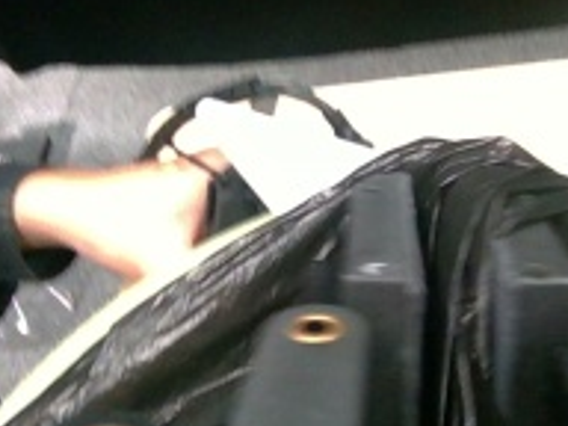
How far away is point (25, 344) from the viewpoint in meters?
1.240

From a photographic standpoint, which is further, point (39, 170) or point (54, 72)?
point (54, 72)

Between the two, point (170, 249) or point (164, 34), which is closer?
point (170, 249)

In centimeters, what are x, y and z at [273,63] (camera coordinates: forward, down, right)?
(136.8, -31.8, -1.9)

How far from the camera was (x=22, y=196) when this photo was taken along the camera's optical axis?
1.221ft

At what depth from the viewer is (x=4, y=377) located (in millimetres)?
1207

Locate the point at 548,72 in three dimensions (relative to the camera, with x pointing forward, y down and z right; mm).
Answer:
(466, -108, 203)

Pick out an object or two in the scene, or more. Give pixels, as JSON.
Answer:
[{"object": "bag", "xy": [232, 267]}]

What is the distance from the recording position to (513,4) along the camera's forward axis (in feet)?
3.987

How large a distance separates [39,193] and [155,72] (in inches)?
53.56

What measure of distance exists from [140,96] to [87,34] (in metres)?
0.307

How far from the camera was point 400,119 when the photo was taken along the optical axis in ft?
1.500

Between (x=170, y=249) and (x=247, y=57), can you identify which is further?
(x=247, y=57)

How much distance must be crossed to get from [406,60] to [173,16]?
492 mm

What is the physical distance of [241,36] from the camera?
1.314m

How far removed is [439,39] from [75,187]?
3.561 ft

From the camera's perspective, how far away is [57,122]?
1606 mm

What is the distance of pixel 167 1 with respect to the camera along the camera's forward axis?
125.5cm
